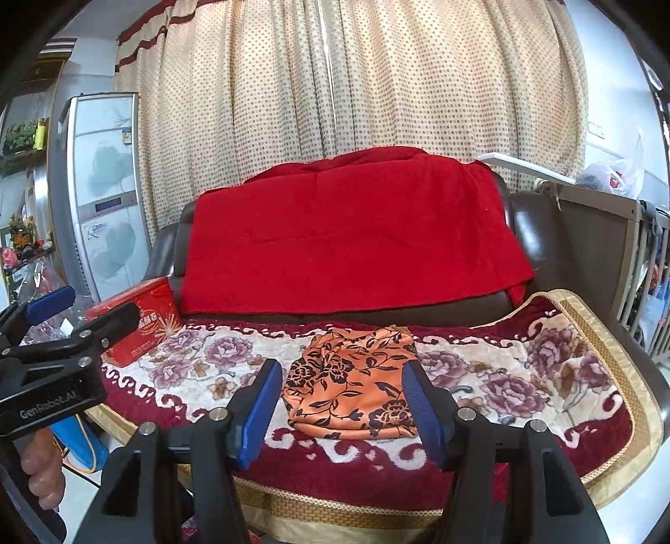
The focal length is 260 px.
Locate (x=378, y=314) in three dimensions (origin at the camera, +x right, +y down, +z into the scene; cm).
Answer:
(11.6, 6.3, 72.9)

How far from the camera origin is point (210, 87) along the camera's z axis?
85.5 centimetres

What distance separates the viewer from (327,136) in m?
0.903

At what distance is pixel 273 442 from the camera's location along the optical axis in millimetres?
347

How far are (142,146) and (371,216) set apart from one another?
1.386 m

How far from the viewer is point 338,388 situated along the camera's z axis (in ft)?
1.255

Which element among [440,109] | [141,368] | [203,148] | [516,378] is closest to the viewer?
[516,378]

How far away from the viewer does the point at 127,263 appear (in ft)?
3.520

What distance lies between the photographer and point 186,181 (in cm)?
108.6

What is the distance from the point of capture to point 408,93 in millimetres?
793

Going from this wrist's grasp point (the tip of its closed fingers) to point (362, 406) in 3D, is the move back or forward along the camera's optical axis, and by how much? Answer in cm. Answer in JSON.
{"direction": "forward", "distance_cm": 21.4}

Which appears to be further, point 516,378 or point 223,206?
point 223,206

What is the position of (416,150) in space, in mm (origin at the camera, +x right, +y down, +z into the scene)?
(301, -545, 849)

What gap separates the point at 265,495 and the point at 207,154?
1345 mm

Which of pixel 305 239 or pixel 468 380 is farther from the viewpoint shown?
pixel 305 239

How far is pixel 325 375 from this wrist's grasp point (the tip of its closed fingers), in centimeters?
28.7

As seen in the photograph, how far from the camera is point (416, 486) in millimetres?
262

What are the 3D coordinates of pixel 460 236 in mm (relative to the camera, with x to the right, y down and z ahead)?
(355, -162, 675)

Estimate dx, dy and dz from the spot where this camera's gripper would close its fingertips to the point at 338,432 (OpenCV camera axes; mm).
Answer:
(-1, 168, 206)

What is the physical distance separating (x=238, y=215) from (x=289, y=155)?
360mm

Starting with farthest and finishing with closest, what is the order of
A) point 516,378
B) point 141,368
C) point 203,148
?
1. point 203,148
2. point 141,368
3. point 516,378

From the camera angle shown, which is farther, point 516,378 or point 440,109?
point 440,109

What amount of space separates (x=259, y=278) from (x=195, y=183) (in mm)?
727

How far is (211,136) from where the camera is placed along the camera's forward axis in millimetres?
983

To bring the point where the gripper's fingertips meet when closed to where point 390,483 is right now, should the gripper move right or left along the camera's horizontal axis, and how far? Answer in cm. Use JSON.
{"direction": "right", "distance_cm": 7.0}

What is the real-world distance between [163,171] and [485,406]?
1.651 m

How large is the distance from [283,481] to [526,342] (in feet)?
1.978
